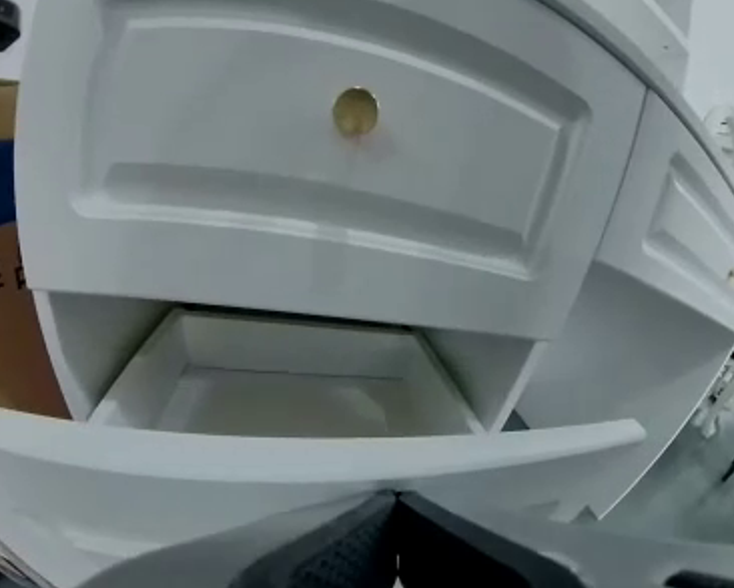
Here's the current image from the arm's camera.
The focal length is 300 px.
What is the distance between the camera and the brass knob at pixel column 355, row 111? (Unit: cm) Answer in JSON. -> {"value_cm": 12.2}
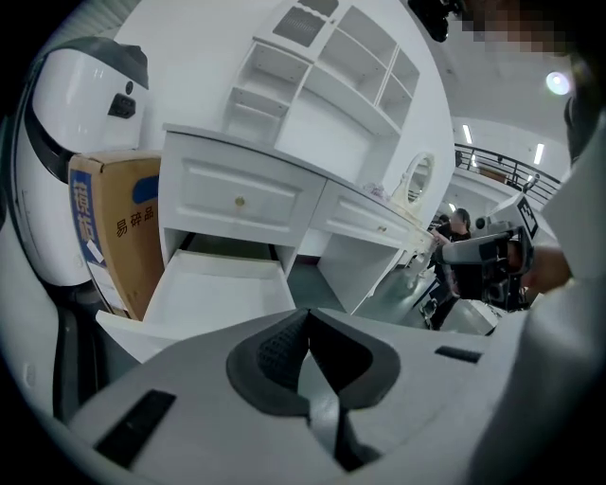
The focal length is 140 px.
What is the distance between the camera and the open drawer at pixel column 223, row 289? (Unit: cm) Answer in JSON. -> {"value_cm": 39.5}
